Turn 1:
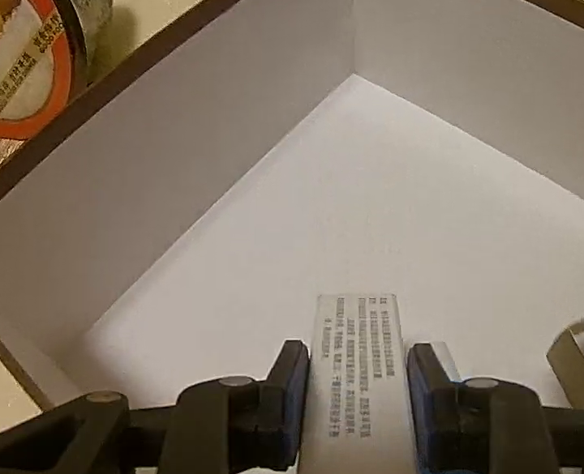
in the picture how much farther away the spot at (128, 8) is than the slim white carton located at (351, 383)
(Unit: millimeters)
294

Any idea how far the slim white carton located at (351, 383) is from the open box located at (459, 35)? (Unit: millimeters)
217

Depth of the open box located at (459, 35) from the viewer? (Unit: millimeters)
285

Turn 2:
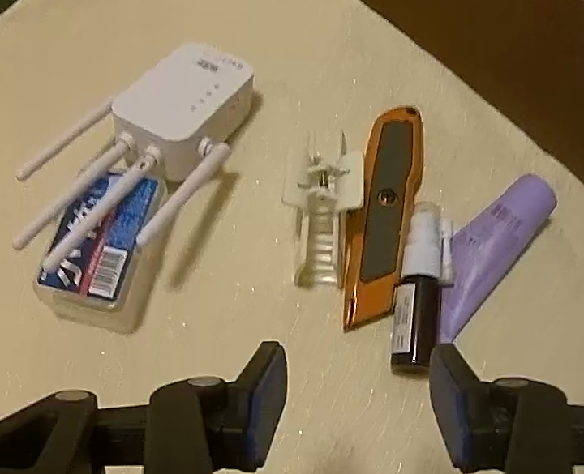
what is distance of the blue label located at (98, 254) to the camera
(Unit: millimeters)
311

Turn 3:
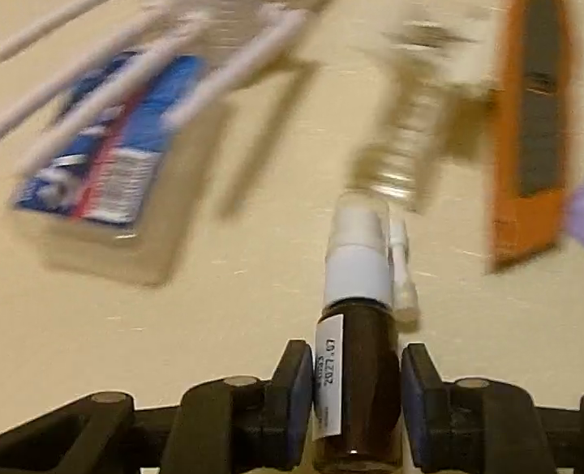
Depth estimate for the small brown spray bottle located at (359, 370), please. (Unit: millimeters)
137

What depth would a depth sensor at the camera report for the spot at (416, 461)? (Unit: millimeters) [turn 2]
287

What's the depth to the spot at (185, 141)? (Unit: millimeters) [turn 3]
205

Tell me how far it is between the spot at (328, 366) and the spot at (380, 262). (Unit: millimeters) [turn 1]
172

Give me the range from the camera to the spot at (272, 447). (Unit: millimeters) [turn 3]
102

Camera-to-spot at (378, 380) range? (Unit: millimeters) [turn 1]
129

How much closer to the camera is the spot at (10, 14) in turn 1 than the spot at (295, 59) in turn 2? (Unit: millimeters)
119

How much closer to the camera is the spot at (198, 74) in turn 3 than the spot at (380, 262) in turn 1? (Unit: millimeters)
84

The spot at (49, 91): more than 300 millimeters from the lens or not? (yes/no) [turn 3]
No.

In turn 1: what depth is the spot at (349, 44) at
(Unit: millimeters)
341

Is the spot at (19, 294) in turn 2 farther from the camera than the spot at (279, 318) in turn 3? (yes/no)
Yes.

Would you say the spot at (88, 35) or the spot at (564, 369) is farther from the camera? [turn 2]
spot at (88, 35)

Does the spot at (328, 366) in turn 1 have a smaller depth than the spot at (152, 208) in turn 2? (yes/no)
Yes.

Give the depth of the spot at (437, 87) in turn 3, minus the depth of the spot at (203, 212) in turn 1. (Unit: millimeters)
-120

